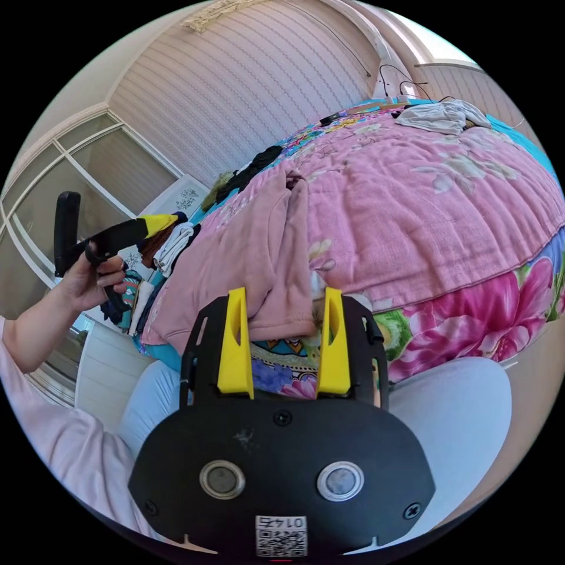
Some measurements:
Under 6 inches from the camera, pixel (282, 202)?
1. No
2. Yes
1
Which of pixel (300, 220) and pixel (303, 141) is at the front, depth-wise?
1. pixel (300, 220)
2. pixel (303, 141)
1
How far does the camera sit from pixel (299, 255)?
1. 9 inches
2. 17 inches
1
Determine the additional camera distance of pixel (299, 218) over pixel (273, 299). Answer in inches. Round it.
2 inches
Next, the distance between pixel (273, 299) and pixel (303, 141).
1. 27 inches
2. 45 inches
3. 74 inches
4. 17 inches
2
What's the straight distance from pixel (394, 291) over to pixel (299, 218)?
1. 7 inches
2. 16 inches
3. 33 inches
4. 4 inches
1
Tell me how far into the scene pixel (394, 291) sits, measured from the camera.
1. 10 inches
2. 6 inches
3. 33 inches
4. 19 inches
2
